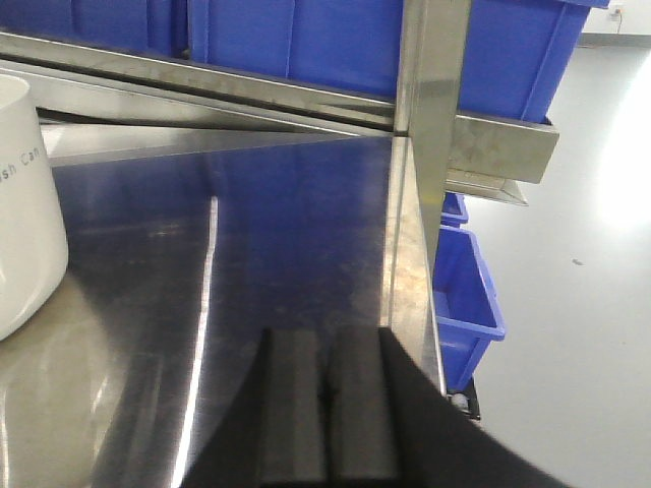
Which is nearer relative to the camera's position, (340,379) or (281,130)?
(340,379)

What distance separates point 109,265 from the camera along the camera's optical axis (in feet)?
1.106

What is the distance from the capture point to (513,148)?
0.615 m

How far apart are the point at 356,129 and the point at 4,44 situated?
44.0cm

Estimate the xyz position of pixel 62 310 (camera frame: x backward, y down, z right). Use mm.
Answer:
(-298, 48, -154)

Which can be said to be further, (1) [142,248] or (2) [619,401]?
(2) [619,401]

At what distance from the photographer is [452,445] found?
7.2 centimetres

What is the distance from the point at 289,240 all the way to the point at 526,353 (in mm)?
1279

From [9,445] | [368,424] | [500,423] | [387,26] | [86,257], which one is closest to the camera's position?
[368,424]

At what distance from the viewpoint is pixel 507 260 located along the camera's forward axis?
1878mm

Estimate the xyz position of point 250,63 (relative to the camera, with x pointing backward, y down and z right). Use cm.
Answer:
(-63.4, -20.7, -9.4)

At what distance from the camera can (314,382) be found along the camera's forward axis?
91 mm

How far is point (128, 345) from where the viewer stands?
10.82 inches

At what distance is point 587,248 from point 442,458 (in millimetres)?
2127

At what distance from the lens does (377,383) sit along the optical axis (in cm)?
9.3

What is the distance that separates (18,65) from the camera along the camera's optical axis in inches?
23.82

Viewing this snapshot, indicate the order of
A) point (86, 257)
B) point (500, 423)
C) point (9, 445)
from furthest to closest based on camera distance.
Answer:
point (500, 423), point (86, 257), point (9, 445)

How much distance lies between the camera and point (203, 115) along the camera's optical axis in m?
0.583

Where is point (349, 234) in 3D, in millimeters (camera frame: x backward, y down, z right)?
(-386, 5, 18)

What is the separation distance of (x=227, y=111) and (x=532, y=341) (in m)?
1.255

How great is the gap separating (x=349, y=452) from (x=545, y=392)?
1.424 meters

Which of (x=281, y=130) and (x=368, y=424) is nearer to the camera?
(x=368, y=424)

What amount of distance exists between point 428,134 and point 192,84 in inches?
11.40
